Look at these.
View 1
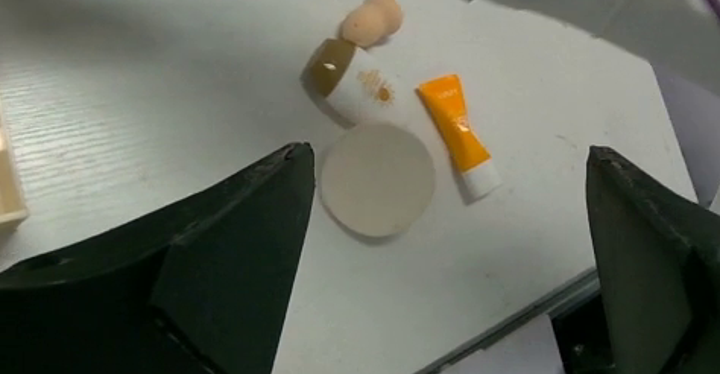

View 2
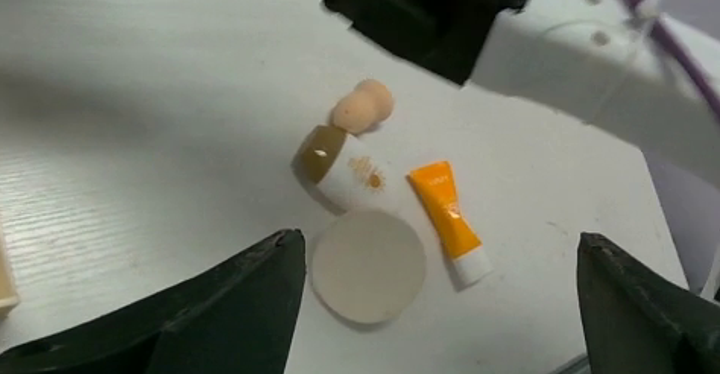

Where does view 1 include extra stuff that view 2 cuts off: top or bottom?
Bottom.
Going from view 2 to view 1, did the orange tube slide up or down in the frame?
Up.
